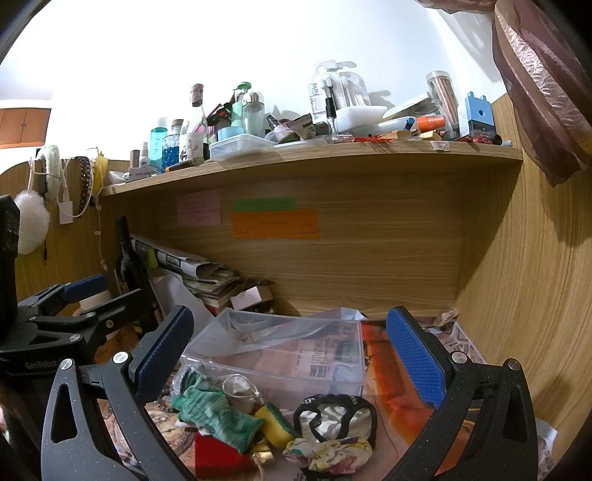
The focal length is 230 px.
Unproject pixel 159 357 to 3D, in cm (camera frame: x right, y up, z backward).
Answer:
(-5.1, -4.4, -6.9)

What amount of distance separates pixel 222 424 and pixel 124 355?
0.21 metres

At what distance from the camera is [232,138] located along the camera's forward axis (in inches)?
9.63

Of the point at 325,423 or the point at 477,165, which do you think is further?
the point at 477,165

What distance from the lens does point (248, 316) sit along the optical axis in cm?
42.8

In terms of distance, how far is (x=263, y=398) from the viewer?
0.25 meters

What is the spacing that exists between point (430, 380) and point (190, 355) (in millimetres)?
331

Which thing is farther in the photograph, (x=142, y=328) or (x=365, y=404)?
(x=142, y=328)

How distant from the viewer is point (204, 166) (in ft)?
0.93

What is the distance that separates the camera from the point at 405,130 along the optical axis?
0.21 m

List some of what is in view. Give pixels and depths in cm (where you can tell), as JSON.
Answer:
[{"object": "red cloth", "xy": [217, 459]}, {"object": "green knitted sock", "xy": [211, 411], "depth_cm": 20.6}, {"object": "yellow-green sponge", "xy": [276, 426], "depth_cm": 19.5}, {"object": "clear plastic bin", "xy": [281, 355]}, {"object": "floral scrunchie", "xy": [329, 453]}]

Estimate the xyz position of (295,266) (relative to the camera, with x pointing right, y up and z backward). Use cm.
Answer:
(1.1, -4.8, -51.2)

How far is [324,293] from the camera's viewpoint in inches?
19.89

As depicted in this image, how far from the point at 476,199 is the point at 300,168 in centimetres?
32.8

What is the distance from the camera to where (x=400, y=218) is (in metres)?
0.42

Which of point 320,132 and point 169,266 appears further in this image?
point 169,266

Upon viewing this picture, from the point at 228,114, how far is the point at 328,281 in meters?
0.43

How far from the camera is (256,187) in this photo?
1.642ft
